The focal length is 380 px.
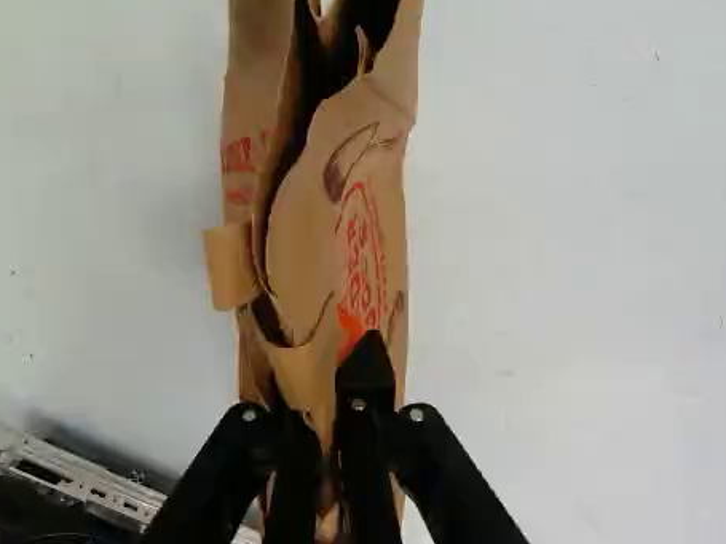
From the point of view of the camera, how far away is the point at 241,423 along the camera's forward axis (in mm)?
121

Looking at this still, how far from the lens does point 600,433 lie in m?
0.70

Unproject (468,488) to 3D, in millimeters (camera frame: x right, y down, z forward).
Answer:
(27, 57, 105)

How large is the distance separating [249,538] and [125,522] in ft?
0.61

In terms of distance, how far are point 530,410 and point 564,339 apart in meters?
0.14

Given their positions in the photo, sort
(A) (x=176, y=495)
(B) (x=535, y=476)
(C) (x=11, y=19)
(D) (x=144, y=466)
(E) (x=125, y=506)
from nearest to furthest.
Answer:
(A) (x=176, y=495)
(C) (x=11, y=19)
(E) (x=125, y=506)
(D) (x=144, y=466)
(B) (x=535, y=476)

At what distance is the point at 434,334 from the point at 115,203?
48.9 cm

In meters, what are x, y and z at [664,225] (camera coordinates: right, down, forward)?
(0.438, -0.069, 0.587)

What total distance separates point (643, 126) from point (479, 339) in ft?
1.21

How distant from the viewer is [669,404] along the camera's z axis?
27.41 inches

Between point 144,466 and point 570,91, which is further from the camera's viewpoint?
point 144,466

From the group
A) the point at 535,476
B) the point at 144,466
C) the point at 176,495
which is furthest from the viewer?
the point at 535,476

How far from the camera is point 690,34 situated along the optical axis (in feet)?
1.65

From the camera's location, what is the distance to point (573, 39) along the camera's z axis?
487 mm

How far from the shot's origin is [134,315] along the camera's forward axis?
525mm

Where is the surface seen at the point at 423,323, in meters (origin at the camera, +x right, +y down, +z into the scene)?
(0.089, 0.076, 0.589)

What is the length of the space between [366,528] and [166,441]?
2.057ft

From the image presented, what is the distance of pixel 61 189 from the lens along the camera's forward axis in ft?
1.50

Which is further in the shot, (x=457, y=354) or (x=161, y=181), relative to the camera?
(x=457, y=354)

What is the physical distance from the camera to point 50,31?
40.1 centimetres

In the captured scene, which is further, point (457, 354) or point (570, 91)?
point (457, 354)

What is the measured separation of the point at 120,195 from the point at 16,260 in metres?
0.18

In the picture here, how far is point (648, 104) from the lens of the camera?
526 mm
